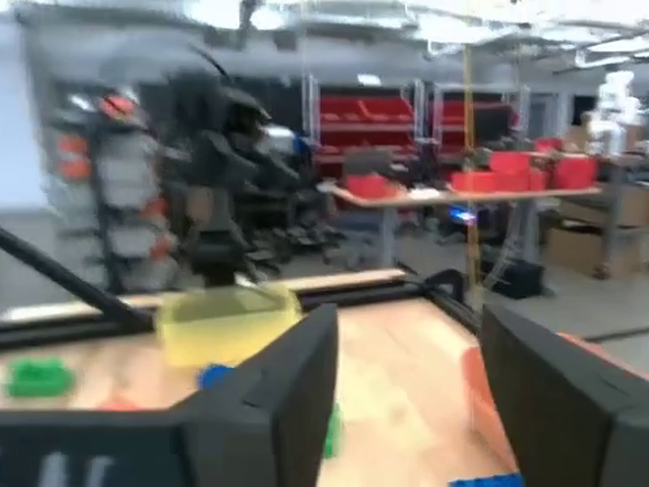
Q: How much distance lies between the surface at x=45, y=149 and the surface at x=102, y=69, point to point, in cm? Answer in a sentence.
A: The direct distance between the surface at x=45, y=149 and the surface at x=102, y=69 works out to 91.6 cm.
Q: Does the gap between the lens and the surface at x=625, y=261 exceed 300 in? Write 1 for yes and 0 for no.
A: 0
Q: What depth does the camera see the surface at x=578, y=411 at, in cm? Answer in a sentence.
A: Along the camera's viewing axis, the surface at x=578, y=411 is 6.1 cm out.
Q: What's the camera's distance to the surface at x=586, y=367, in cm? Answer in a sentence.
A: Seen from the camera, the surface at x=586, y=367 lies at a depth of 6.7 cm.
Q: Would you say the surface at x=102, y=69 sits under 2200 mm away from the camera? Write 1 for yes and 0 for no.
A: 0
